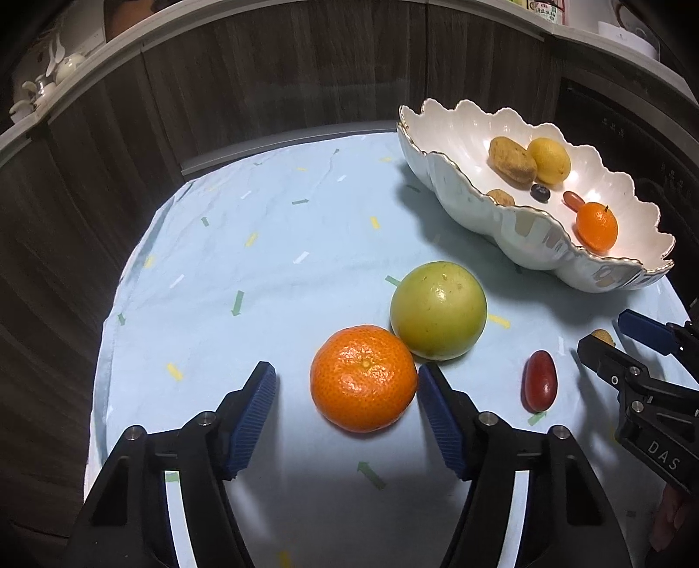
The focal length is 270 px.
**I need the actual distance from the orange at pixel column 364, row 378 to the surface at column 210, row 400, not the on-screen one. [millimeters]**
About 84 millimeters

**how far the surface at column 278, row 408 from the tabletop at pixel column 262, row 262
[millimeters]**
About 99 millimeters

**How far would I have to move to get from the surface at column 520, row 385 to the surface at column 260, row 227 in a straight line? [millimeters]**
About 208 millimeters

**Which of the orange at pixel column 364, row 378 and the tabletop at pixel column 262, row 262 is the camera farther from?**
The tabletop

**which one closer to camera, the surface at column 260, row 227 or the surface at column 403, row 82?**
The surface at column 260, row 227

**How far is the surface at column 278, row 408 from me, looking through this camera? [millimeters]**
About 117 millimeters

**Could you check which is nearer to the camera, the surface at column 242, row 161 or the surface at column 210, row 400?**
The surface at column 210, row 400

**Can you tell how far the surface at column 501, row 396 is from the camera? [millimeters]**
About 113 millimeters

